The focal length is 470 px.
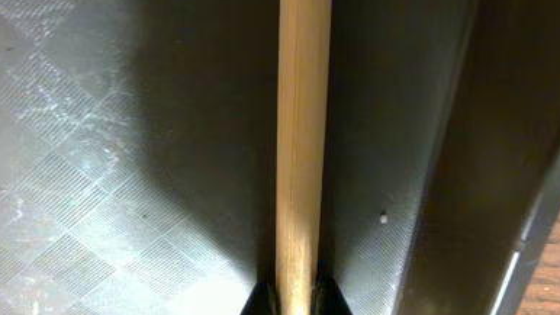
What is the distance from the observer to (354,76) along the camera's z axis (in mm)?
77

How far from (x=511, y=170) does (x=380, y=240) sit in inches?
1.06

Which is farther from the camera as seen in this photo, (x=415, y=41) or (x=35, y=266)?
(x=35, y=266)

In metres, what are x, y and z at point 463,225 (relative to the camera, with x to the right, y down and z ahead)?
(0.034, 0.013, 0.088)

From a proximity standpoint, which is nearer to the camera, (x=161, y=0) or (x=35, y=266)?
(x=161, y=0)

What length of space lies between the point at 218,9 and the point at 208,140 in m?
0.023

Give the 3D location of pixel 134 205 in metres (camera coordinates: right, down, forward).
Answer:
(-0.027, 0.009, 0.089)

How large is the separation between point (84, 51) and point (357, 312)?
0.242 ft

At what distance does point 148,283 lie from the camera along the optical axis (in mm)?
99

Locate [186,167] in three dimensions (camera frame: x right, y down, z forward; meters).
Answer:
(-0.017, 0.002, 0.085)

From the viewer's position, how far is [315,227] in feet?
0.280

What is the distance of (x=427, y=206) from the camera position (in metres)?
0.088

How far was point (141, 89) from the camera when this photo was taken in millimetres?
78

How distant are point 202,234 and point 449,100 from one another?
52mm

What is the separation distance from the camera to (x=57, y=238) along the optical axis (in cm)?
9.3

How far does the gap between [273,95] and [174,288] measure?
48 mm

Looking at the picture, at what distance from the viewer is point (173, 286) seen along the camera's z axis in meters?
0.099

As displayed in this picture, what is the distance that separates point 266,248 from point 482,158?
0.143 ft

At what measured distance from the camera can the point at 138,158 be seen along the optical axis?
8.4 centimetres

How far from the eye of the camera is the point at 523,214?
0.278ft
